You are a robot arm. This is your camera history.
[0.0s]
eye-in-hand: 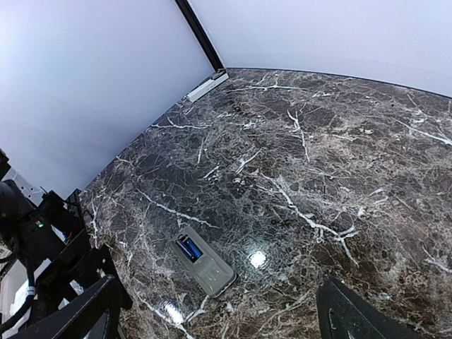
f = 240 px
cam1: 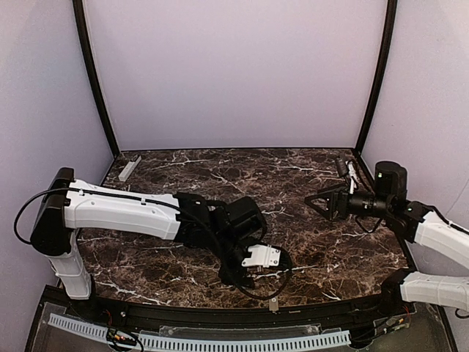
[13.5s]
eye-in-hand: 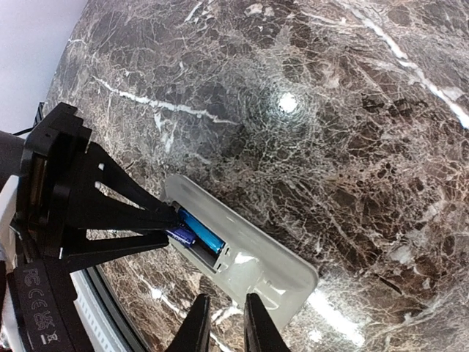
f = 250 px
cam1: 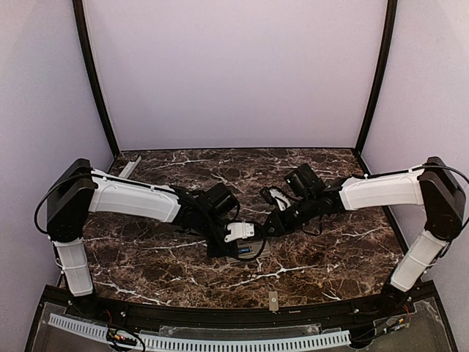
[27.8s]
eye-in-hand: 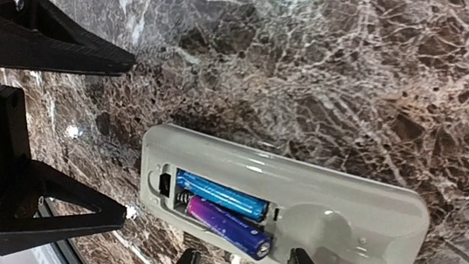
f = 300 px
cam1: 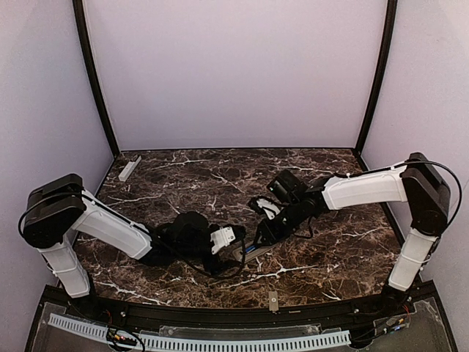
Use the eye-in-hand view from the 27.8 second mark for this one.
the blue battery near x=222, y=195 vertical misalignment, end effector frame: 5 mm up
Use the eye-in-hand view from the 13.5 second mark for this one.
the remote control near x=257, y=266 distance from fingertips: 52 mm
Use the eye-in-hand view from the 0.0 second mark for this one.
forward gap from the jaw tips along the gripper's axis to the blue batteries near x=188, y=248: 207 mm
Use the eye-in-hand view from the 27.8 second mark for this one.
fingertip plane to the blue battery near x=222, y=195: 30 mm
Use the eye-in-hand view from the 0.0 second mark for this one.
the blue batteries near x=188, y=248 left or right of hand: left
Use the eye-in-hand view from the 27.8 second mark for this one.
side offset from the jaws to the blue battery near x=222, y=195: 9 mm to the left
